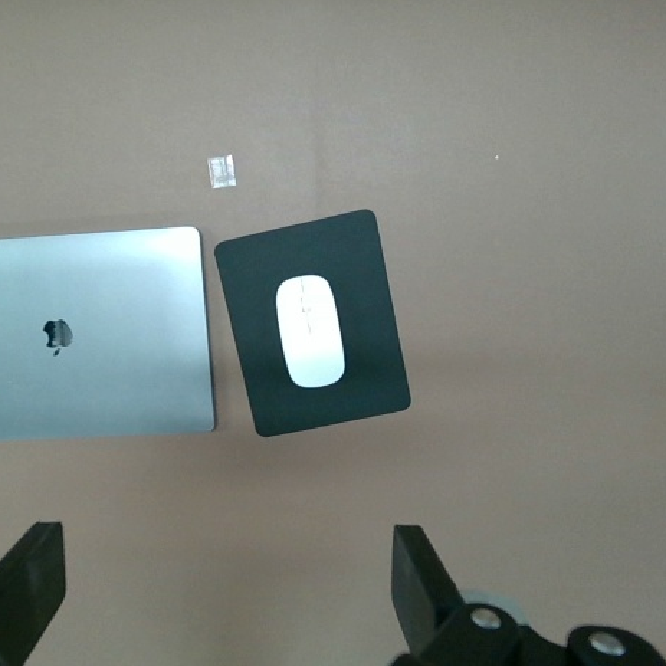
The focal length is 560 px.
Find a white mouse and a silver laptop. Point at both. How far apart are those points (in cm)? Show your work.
White mouse: pixel (307, 312), depth ~ 56.2 cm
Silver laptop: pixel (66, 335), depth ~ 56.8 cm
Gap in the image plane ~ 24.6 cm
Depth gap = 56.8 - 56.2 = 0.6 cm
Total distance = sqrt(gap in the image plane**2 + depth gap**2) = sqrt(24.6**2 + 0.6**2) = 24.6 cm
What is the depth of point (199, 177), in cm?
54.7
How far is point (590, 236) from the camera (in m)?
0.53
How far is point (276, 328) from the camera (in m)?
0.57
